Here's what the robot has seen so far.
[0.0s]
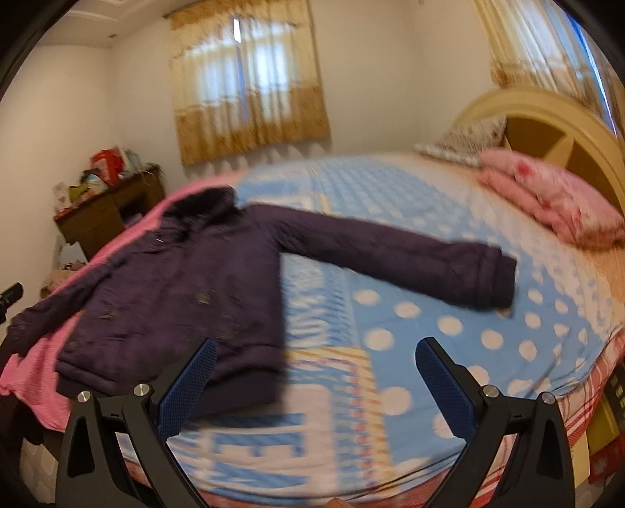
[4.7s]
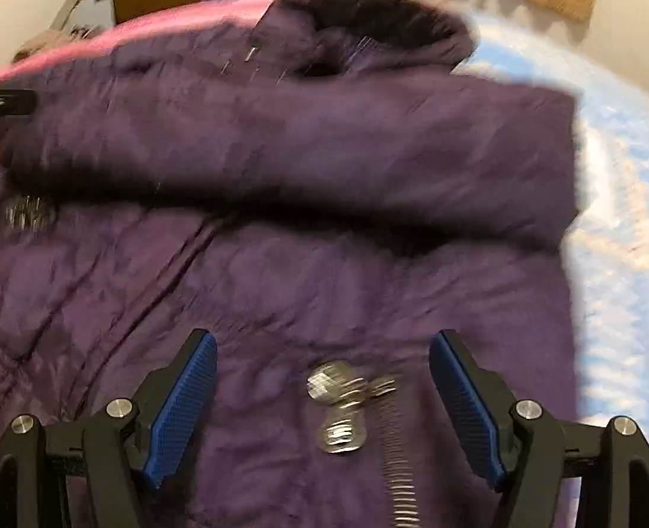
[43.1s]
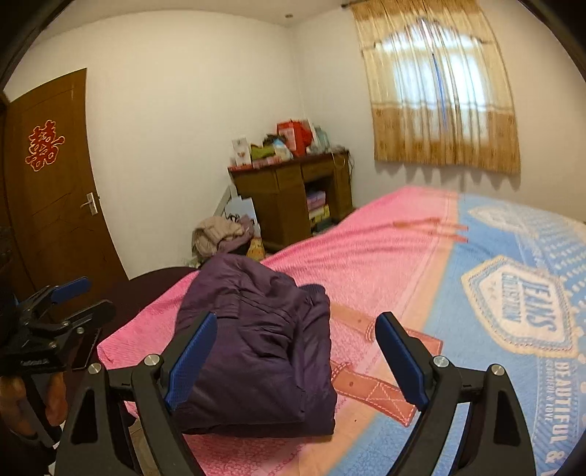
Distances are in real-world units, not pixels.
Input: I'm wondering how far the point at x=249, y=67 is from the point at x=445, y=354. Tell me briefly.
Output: Estimated: 103.4 inches.
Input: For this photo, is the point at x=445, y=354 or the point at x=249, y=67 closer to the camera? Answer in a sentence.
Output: It's the point at x=445, y=354.
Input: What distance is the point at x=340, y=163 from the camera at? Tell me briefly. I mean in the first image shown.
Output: Close to 47.9 inches.
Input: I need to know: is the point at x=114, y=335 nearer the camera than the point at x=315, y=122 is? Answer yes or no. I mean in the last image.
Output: yes
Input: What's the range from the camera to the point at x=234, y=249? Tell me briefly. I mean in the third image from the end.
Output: 17.5 inches.
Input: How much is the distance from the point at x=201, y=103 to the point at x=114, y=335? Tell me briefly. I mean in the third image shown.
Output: Straight line: 75.8 inches.
